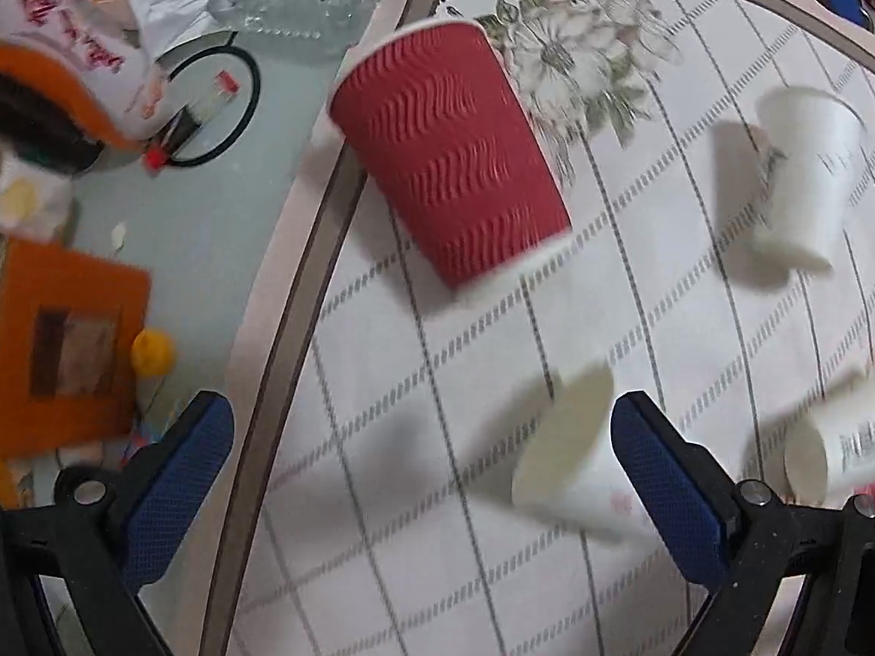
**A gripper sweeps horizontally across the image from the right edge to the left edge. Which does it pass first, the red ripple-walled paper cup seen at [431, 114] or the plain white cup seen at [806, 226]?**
the plain white cup

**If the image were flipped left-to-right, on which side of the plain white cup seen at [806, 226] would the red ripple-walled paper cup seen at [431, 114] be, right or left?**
right

